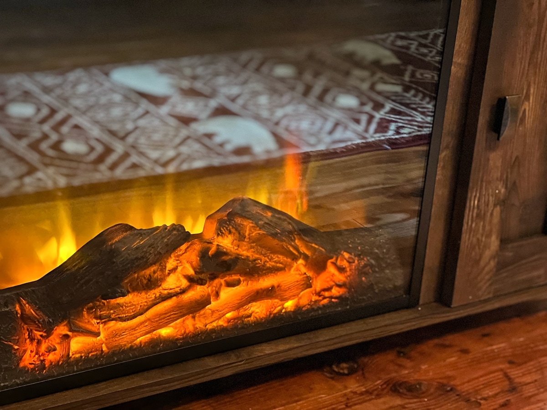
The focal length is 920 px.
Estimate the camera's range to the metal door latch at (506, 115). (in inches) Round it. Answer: 42in.
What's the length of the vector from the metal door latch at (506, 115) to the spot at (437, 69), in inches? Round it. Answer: 4in.
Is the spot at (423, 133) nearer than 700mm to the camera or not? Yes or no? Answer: No.
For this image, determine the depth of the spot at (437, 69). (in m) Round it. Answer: 1.05m.
